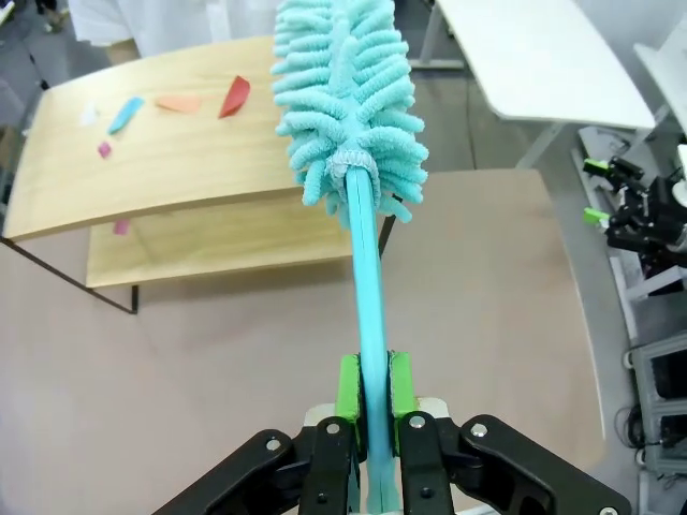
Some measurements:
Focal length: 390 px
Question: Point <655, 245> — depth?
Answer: It's roughly 0.421 meters from the lens.

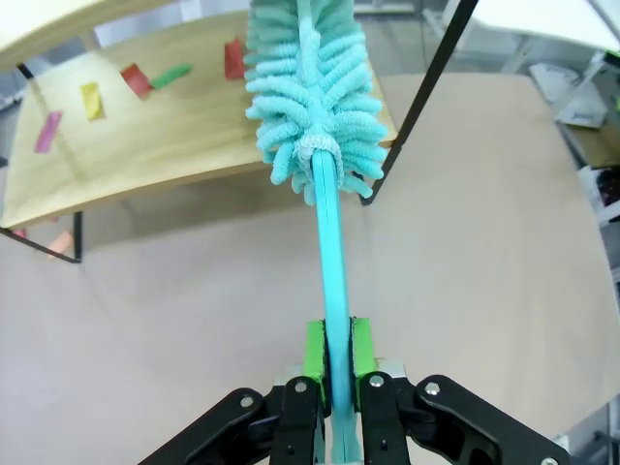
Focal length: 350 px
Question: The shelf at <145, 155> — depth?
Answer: It's roughly 0.275 meters from the lens.

